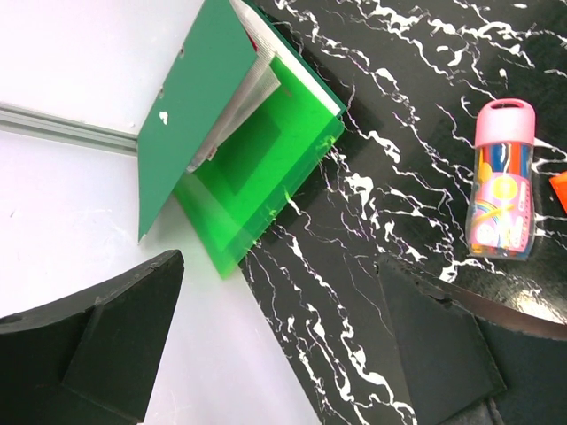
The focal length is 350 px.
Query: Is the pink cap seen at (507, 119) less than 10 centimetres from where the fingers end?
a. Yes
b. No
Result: b
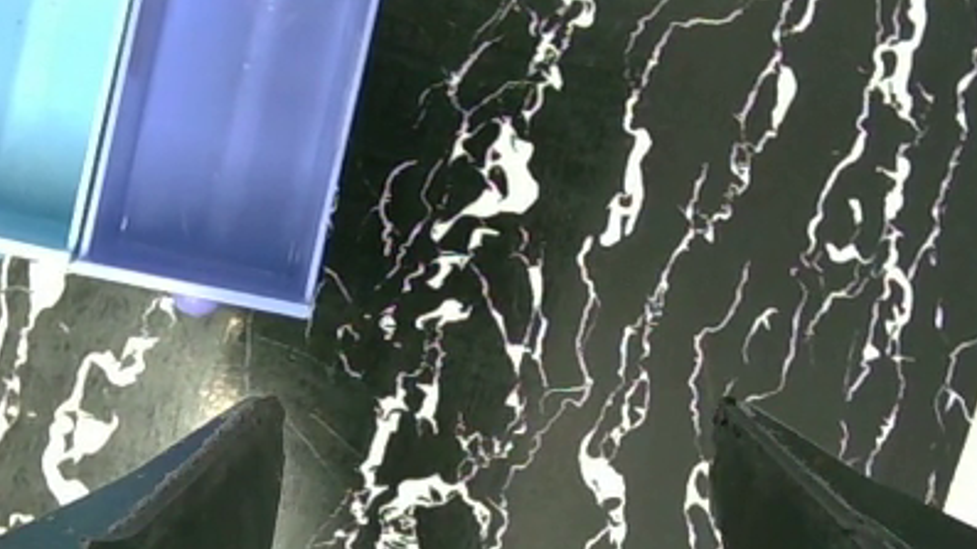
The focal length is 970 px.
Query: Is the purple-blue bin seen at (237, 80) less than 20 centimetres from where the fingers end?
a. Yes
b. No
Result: b
